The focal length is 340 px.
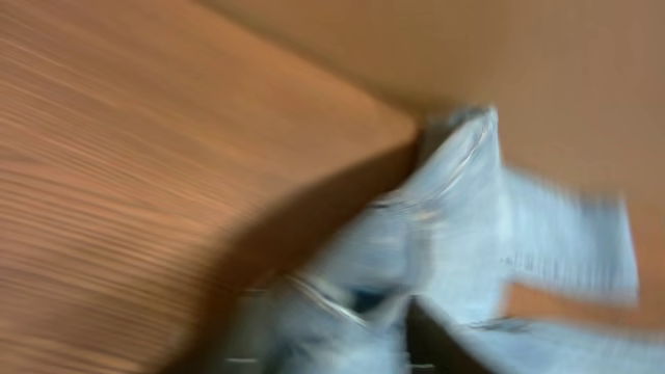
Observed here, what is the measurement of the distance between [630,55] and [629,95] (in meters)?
0.05

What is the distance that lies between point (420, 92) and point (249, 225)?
0.27 meters

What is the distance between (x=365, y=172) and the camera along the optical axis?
1.367 ft

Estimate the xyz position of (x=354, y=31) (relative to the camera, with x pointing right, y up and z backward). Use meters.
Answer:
(0.025, 0.181, -0.388)

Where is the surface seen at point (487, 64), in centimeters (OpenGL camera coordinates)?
(17.2, 13.7, -37.4)

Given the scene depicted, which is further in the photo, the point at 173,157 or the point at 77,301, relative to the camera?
the point at 173,157

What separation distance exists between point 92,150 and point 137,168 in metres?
0.04

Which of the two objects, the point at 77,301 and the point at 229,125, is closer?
the point at 77,301

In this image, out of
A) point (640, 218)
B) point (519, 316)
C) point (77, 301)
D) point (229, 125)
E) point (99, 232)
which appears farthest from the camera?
point (640, 218)

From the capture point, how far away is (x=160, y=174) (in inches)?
12.85

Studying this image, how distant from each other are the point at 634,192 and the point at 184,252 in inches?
23.56

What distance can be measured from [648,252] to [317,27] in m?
0.66

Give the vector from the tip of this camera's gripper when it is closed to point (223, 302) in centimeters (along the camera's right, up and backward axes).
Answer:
(-9.9, -7.1, -21.1)

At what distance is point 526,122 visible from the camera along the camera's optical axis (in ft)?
1.40

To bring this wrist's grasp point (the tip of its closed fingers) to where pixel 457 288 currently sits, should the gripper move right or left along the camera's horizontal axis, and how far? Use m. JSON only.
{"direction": "right", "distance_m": 0.143}

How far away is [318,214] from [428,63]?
21.9 cm

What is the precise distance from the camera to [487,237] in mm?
432

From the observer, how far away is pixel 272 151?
38.0cm

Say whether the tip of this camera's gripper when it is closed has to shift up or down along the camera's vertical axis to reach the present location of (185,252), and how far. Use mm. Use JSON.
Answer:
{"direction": "down", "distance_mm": 26}

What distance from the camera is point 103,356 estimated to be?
261 mm

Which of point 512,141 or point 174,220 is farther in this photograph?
point 512,141

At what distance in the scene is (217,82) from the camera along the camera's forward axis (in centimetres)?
38.6

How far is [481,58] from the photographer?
370mm

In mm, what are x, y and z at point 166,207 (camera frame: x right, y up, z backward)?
(-158, -18, -318)

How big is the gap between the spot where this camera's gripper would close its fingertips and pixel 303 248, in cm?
26.1

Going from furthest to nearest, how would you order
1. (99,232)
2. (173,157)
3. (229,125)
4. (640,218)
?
(640,218) → (229,125) → (173,157) → (99,232)

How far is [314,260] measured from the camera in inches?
13.81
